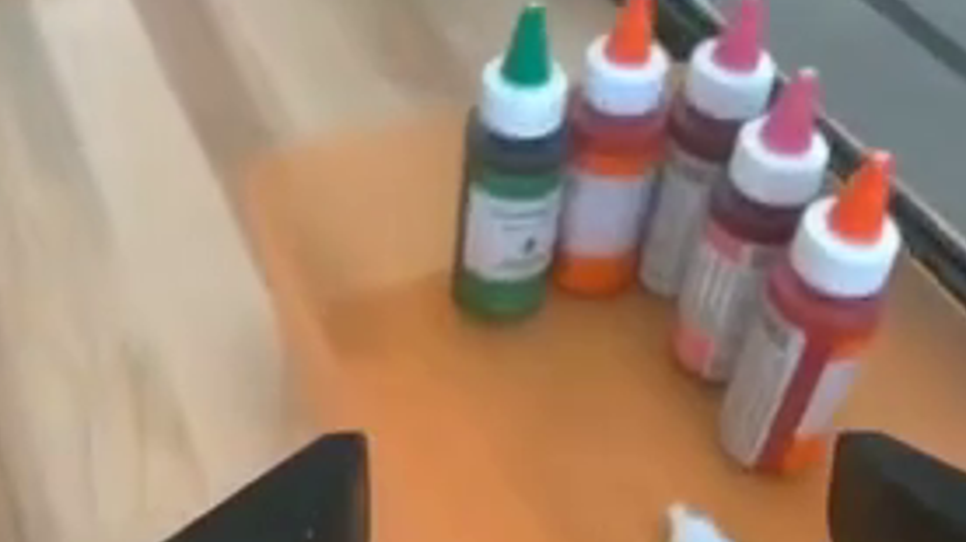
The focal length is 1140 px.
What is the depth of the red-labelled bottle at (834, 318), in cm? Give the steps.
Actual size ≈ 3.3 cm
Opposite edges: (768, 290), (874, 335)
Apparent size = √((874 − 768)² + (335 − 290)²) = 115 px
Depth = focal length × actual size / apparent size = 1140 × 3.3 / 115 = 32.7 cm
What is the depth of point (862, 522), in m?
0.098
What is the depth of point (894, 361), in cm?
41.1
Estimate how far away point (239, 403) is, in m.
0.376
